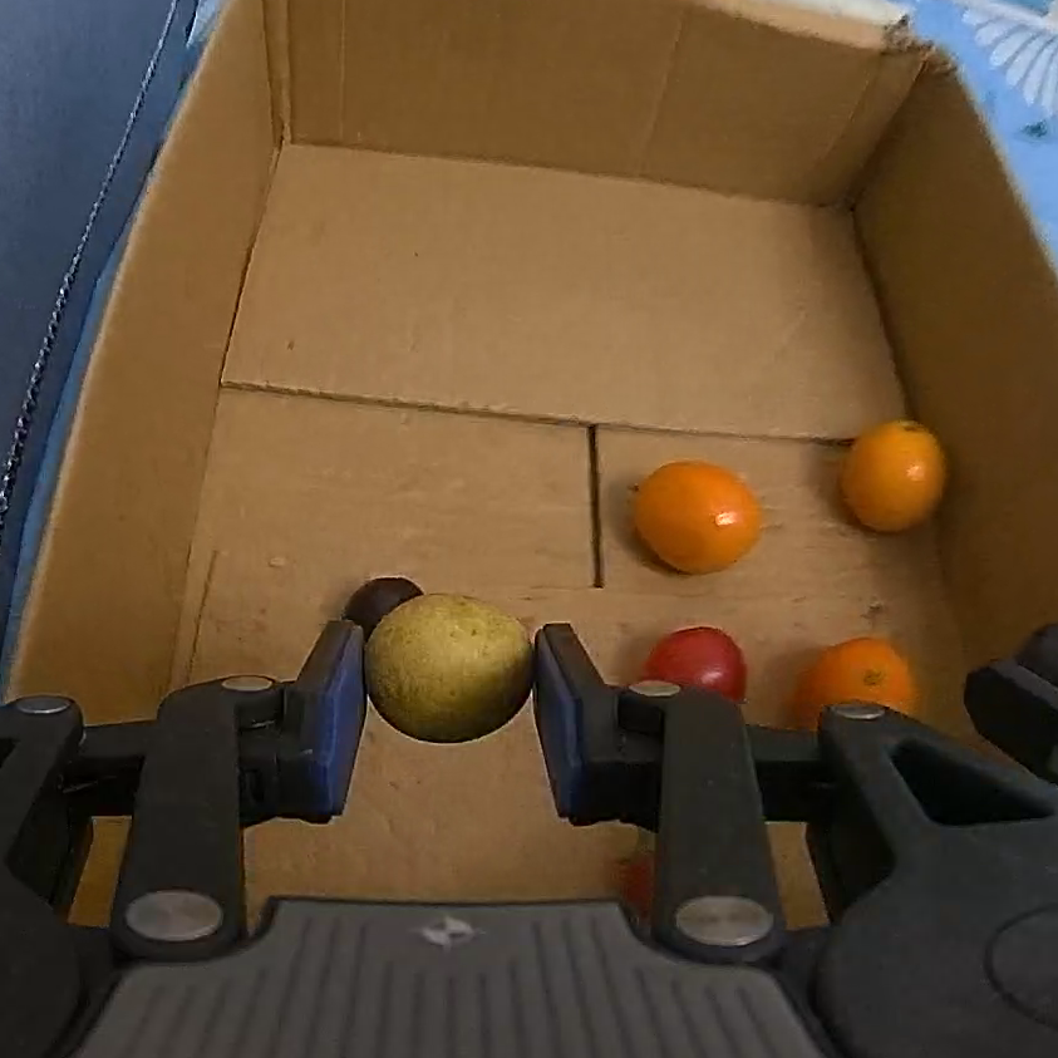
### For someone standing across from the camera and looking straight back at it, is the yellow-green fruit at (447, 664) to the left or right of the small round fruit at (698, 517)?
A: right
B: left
A

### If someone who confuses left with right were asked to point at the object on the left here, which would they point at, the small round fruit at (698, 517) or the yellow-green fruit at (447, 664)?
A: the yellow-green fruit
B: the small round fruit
B

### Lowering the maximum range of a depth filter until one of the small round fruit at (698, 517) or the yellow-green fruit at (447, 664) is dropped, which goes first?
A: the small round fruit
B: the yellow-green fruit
A

